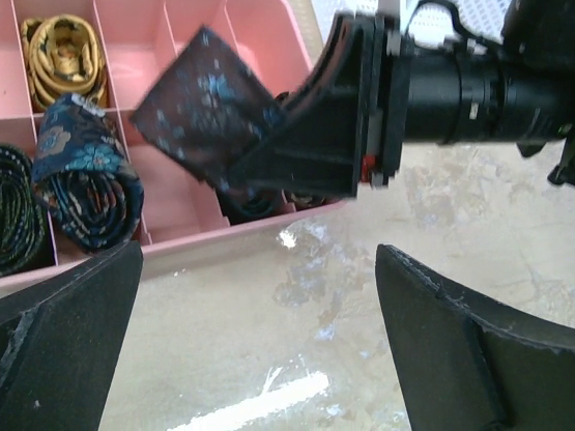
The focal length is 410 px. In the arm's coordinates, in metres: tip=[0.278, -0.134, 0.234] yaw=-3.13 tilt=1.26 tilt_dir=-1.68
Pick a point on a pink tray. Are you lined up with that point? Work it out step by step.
Pink tray: pixel (144, 22)
Where the gripper would land if lowered vertically: (166, 309)
Offset right in the picture ~ -0.055 m
Offset up in the picture ~ 0.257 m
Picture right, in the arm's axes = (cos(yaw), sin(yaw)) = (cos(-3.13), sin(-3.13)) = (-1.000, -0.012)
Picture up, in the arm's axes = (-sin(yaw), cos(yaw)) = (0.012, -1.000)
Move = offset right * picture right + offset up * picture up = -0.055 * (-1.000, -0.012) + 0.257 * (0.012, -1.000) = (0.058, -0.256) m
New position = tip + move = (0.278, -0.134) + (0.058, -0.256) = (0.336, -0.390) m
Distance to move = sqrt(0.058**2 + (-0.256)**2) = 0.262 m
Lined up (within 0.02 m)? 0.262 >= 0.02, so no
